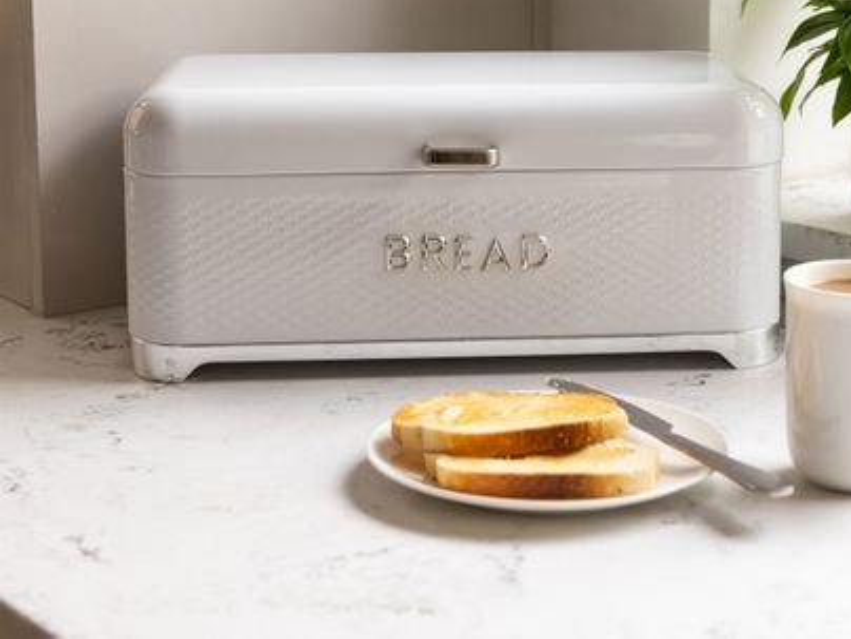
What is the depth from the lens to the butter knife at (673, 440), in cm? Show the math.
Edges: (548, 379), (790, 493)
Physical span across the view: about 14.6 cm
Span in the image = sqrt((790 - 548)^2 + (493 - 379)^2) = 268 px
Focal length: about 2370 px
Depth = focal length * physical span / span in the image = 2370 * 14.6 / 268 = 129.1 cm
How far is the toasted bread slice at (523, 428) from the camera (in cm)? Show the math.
Edges: (390, 423), (627, 423)
Physical span across the view: about 13.2 cm
Span in the image = 627 - 390 = 237 px
Depth = focal length * physical span / span in the image = 2370 * 13.2 / 237 = 132.0 cm
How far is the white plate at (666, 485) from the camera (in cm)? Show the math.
Edges: (377, 471), (726, 442)
Physical span across the view: about 19.3 cm
Span in the image = sqrt((726 - 377)^2 + (471 - 442)^2) = 350 px
Depth = focal length * physical span / span in the image = 2370 * 19.3 / 350 = 130.7 cm
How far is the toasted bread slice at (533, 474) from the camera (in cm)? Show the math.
Edges: (435, 484), (659, 462)
Physical span across the view: about 12.0 cm
Span in the image = sqrt((659 - 435)^2 + (484 - 462)^2) = 225 px
Depth = focal length * physical span / span in the image = 2370 * 12.0 / 225 = 126.4 cm
